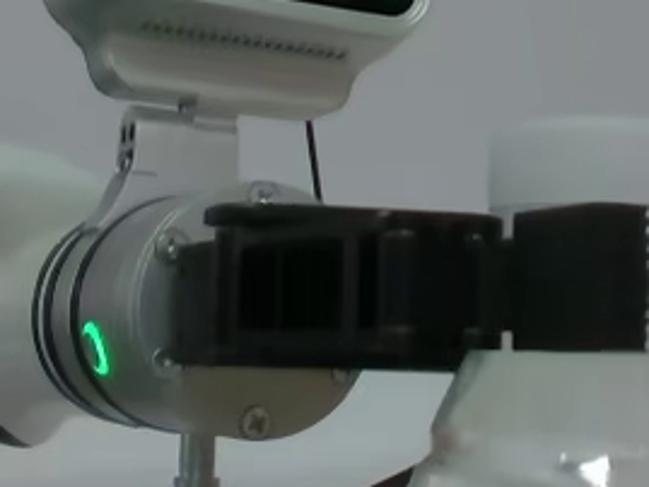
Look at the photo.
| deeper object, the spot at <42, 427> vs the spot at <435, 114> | The spot at <435, 114>. |
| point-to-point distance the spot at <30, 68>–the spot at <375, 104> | 18.5 cm. |
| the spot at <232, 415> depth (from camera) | 32.5 cm. |
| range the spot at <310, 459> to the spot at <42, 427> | 28.7 cm. |
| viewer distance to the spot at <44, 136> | 77.9 cm. |
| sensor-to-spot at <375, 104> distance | 79.3 cm. |
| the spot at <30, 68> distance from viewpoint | 76.7 cm. |
